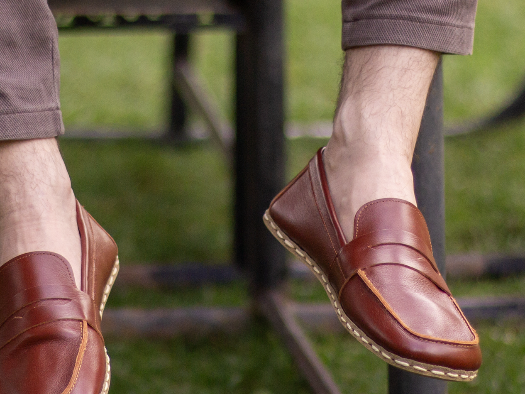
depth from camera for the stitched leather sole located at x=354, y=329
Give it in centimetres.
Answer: 137.0 cm.
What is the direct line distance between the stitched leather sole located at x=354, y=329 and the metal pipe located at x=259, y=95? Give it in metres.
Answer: 0.834 m.
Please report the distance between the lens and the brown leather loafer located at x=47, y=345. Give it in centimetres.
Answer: 133.1 cm.
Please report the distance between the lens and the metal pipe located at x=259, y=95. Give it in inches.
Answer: 85.2 in.
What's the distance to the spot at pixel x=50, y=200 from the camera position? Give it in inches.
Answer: 55.4 in.
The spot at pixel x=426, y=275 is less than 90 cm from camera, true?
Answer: No.
